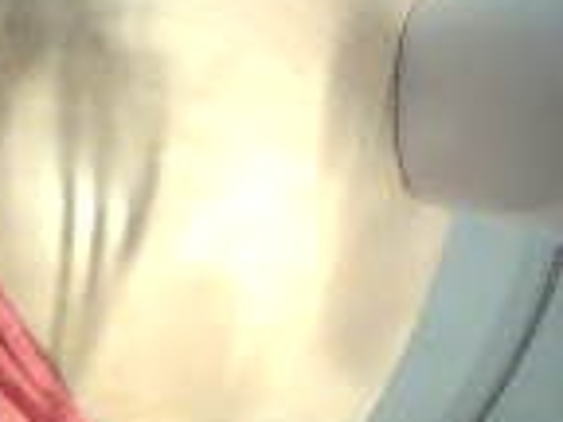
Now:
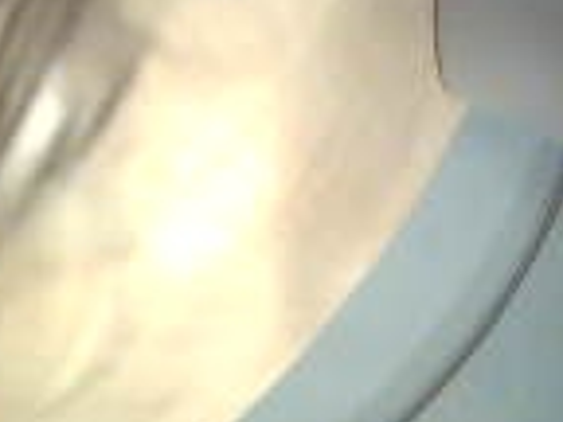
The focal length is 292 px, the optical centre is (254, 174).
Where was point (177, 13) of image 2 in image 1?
[256, 351]
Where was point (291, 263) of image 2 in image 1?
[352, 369]
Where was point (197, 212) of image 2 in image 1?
[292, 391]
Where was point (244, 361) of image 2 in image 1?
[342, 419]
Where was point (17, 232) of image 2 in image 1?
out of view
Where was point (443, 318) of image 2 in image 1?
[509, 295]
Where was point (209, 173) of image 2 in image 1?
[292, 378]
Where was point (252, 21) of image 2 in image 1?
[290, 323]
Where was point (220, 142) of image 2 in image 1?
[293, 366]
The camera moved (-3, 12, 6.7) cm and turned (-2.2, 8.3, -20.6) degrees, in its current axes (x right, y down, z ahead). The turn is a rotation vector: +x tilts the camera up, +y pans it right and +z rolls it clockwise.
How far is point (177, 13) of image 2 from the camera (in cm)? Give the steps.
Match in image 1: (256, 351)
Lens distortion: too large to triangulate
Depth ≈ 7.0 cm
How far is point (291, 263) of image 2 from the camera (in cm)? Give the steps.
Match in image 1: (352, 369)
Lens distortion: too large to triangulate
Depth ≈ 15.6 cm
